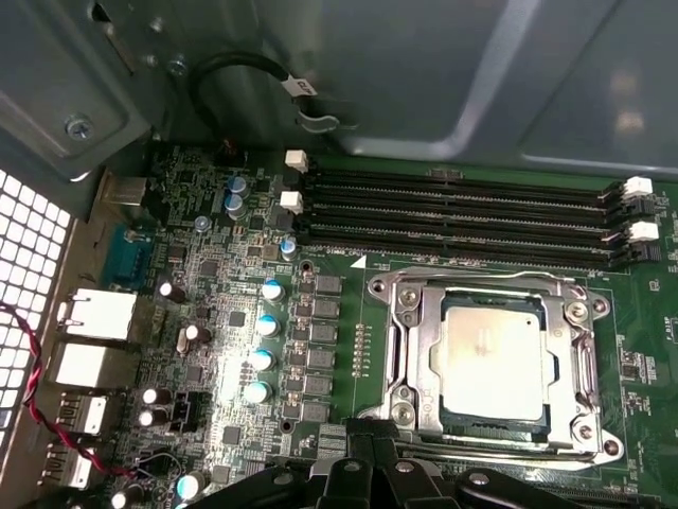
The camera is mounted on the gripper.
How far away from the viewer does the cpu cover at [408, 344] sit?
17.0 centimeters.
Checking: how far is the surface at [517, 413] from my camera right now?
15.9 centimeters.
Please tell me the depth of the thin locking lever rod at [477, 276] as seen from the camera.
17.7 centimeters.
